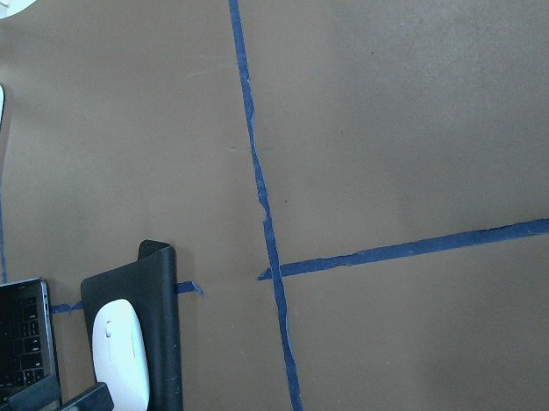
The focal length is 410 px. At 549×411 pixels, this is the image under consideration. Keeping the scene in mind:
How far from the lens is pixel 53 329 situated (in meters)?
0.477

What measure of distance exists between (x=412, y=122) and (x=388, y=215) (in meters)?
0.072

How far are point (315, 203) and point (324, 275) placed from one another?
5.9 cm

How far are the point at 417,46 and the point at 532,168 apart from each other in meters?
0.122

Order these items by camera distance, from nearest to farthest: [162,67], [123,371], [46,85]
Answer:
[123,371] → [162,67] → [46,85]

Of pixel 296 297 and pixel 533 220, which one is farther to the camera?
pixel 296 297

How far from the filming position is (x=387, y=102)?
0.315 meters

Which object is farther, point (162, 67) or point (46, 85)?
point (46, 85)

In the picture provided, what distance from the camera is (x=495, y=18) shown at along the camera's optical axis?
28.3cm

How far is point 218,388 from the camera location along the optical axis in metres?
0.368

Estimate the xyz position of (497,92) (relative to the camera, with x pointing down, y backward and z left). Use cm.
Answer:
(-7.9, -28.0, -15.5)

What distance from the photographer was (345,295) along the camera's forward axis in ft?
1.050

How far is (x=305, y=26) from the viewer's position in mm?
352

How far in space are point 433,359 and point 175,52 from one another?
367mm

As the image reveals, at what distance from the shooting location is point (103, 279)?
441 mm

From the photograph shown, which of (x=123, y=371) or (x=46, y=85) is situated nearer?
(x=123, y=371)

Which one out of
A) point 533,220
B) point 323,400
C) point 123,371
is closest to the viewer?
point 533,220

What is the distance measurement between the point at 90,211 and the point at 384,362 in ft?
1.145

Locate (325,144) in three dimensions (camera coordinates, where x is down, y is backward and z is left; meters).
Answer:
(-0.051, -0.336, -0.043)

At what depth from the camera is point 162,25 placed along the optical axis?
428 mm

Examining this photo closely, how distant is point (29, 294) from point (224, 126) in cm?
32.2

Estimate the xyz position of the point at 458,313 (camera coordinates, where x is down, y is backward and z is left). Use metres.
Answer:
(0.075, -0.283, -0.128)

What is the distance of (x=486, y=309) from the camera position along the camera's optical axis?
275mm
